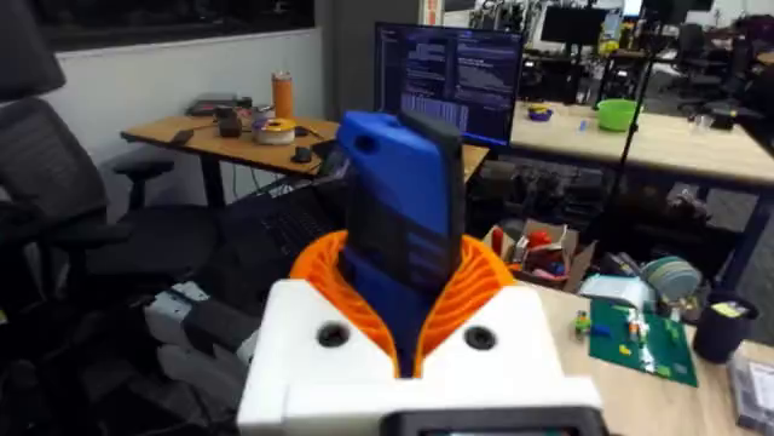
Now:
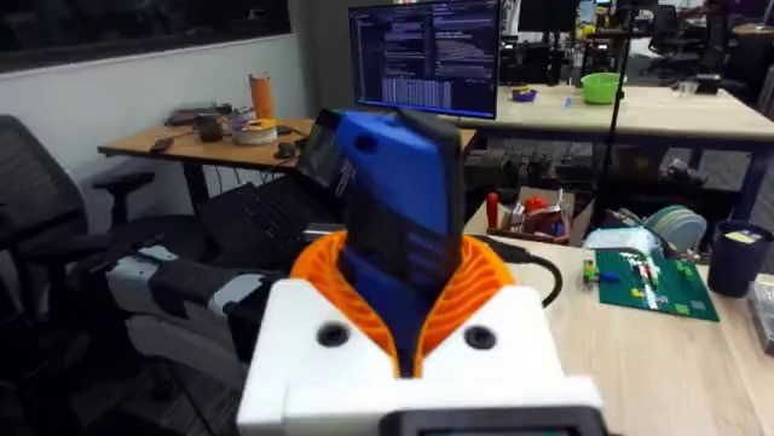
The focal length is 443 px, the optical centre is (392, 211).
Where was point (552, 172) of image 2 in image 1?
[560, 190]
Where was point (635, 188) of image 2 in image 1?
[640, 218]
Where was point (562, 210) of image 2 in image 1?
[564, 248]
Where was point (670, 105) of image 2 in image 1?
[683, 139]
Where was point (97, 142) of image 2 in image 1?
[119, 126]
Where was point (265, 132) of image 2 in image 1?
[284, 133]
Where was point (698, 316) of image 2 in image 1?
[678, 380]
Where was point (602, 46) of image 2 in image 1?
[622, 73]
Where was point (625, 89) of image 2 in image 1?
[641, 118]
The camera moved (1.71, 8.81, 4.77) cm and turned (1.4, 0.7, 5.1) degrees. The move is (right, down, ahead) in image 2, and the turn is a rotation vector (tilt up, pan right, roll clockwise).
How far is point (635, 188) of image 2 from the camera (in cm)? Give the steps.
Match in image 1: (640, 218)
Lens distortion: small
Corrected for the turn = (640, 218) rotated by (-1.4, -0.7, -5.1) degrees = (633, 207)
Disparity in y = 207 − 188 = 19 px
Pixels from centre = 207 − 211 = -4 px
Depth = (focal length × move down − pixels from centre × move ahead) ÷ disparity = (443 × 8.81 − (-4) × 4.77) ÷ 19 = (3902.83 − (-19.08)) ÷ 19 = 3921.91 ÷ 19 = 206.4 cm
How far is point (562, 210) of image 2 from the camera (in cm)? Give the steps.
Match in image 1: (564, 248)
Lens distortion: small
Corrected for the turn = (564, 248) rotated by (-1.4, -0.7, -5.1) degrees = (561, 244)
Disparity in y = 244 − 210 = 34 px
Pixels from centre = 244 − 211 = 33 px
Depth = (focal length × move down − pixels from centre × move ahead) ÷ disparity = (443 × 8.81 − 33 × 4.77) ÷ 34 = (3902.83 − 157.41) ÷ 34 = 3745.42 ÷ 34 = 110.2 cm
